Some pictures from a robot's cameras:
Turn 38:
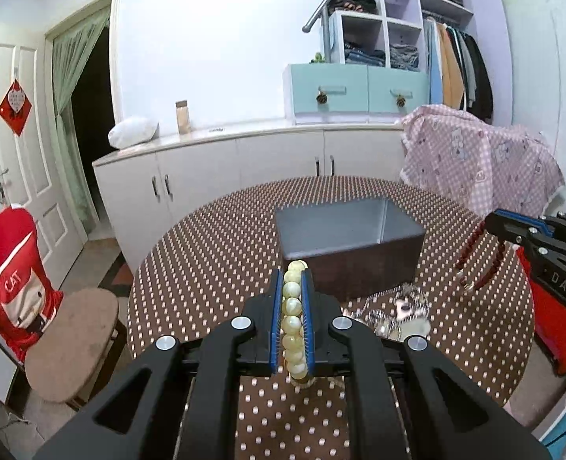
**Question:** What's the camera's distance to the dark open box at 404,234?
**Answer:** 21.0 cm

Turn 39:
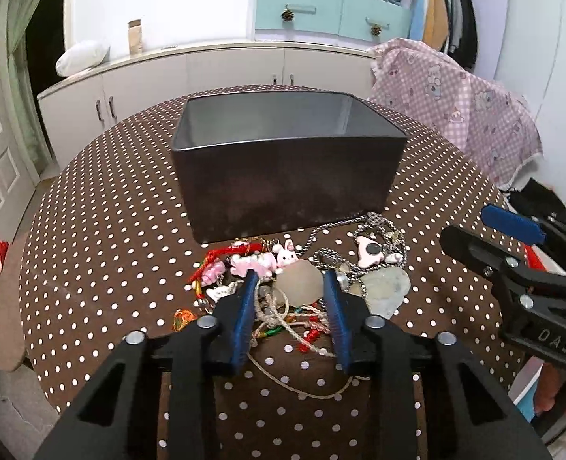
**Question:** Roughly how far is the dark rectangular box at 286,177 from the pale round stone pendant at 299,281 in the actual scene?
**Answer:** 5.7 cm

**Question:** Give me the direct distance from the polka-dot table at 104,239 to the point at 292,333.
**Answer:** 14.6 cm

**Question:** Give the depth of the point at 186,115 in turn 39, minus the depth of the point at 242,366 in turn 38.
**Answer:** 8.8 cm

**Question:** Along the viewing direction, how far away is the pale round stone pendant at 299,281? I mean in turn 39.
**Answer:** 12.8 cm

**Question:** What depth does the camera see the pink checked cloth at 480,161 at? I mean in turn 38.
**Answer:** 61.5 cm

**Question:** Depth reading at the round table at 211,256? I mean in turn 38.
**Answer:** 32.2 cm

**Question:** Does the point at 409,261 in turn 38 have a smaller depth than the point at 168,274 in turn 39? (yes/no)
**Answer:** no

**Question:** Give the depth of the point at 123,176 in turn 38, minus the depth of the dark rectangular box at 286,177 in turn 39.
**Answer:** 84.2 cm

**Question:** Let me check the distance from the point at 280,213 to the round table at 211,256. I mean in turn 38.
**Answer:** 12.1 cm

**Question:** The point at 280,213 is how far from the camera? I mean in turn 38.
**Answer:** 27.1 cm

